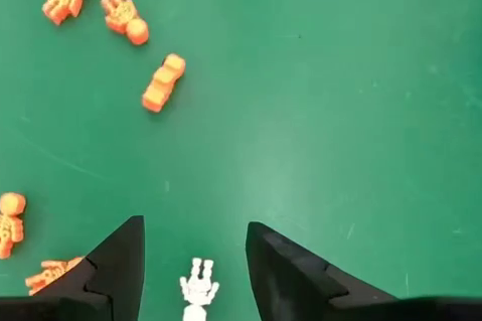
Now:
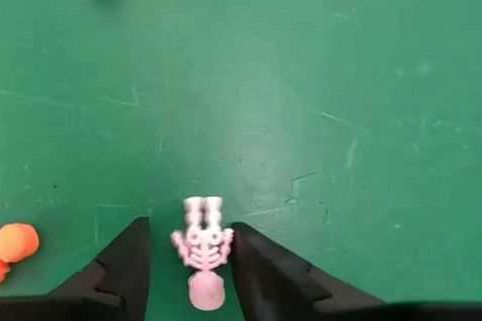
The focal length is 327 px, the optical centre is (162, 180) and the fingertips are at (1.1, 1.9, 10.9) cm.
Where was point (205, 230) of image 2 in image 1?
[201, 280]
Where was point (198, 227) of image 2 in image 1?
[196, 277]
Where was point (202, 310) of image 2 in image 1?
out of view
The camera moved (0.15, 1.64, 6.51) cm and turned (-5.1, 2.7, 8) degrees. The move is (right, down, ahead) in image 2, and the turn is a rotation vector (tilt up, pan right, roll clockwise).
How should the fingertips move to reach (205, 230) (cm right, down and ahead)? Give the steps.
Match in image 1: (201, 280)
Lens distortion: small
Without the rotation = (201, 280) rotated by (5.1, -2.7, -8) degrees = (196, 243)
Parallax in y = 243 − 230 = 13 px
Pixels from centre = 243 − 180 = 63 px
Depth = (focal length × move down − pixels from centre × move ahead) / parallax = (327 × 1.64 − 63 × 6.51) / 13 = (536.28 − 410.13) / 13 = 126.15 / 13 = 9.7 cm
Right of the camera = (x − centre x) × depth / focal length = (205 − 162) × 9.7 / 327 = 1.3 cm
Down from the camera = (y − centre y) × depth / focal length = (230 − 180) × 9.7 / 327 = 1.5 cm
Offset = (right, down, depth) − fingertips = (1.3, 1.5, 9.7) − (1.1, 1.9, 10.9) = (0.2, -0.4, -1.2) cm
Between the fingers? yes
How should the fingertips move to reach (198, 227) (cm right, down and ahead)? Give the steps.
Match in image 1: (196, 277)
Lens distortion: small
Without the rotation = (196, 277) rotated by (5.1, -2.7, -8) degrees = (191, 241)
Parallax in y = 241 − 227 = 14 px
Pixels from centre = 241 − 180 = 61 px
Depth = (focal length × move down − pixels from centre × move ahead) / parallax = (327 × 1.64 − 61 × 6.51) / 14 = (536.28 − 397.11) / 14 = 139.17 / 14 = 9.9 cm
Right of the camera = (x − centre x) × depth / focal length = (198 − 162) × 9.9 / 327 = 1.1 cm
Down from the camera = (y − centre y) × depth / focal length = (227 − 180) × 9.9 / 327 = 1.4 cm
Offset = (right, down, depth) − fingertips = (1.1, 1.4, 9.9) − (1.1, 1.9, 10.9) = (0.0, -0.5, -1.0) cm
Between the fingers? yes
